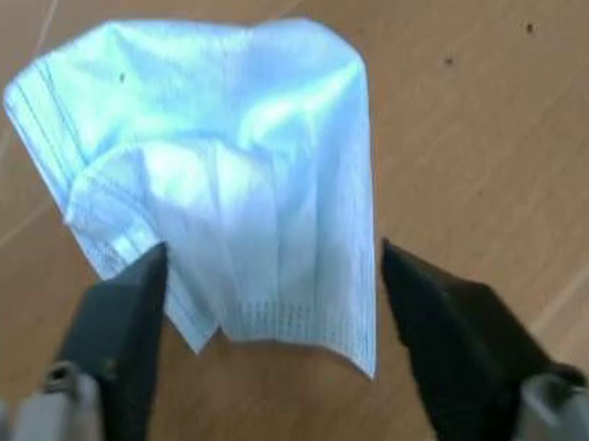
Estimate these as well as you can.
- I'm curious how wide the light-blue face mask is. Measure in millimetres. Just the number.
= 102
- What is the distance between the camera and the light-blue face mask, in millimetres? Just the number.
= 143
